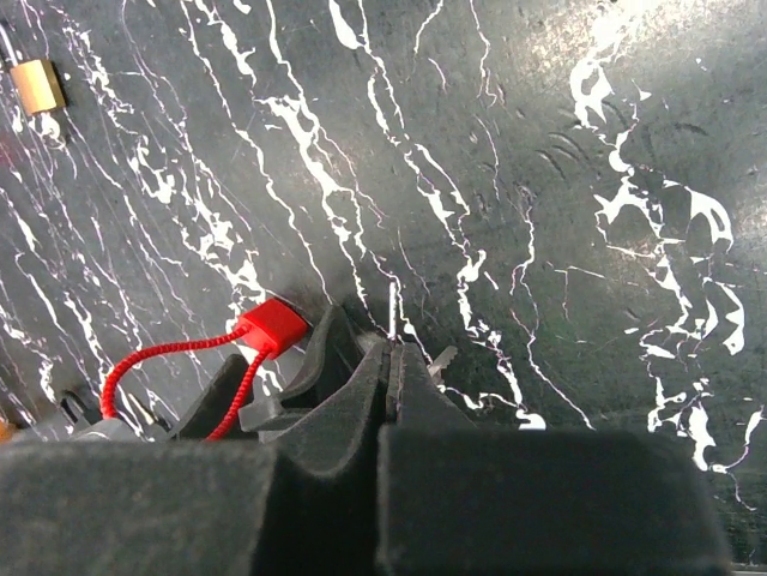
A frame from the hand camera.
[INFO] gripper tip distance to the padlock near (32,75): 36.7 cm
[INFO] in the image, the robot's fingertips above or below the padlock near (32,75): below
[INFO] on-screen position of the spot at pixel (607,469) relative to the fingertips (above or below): below
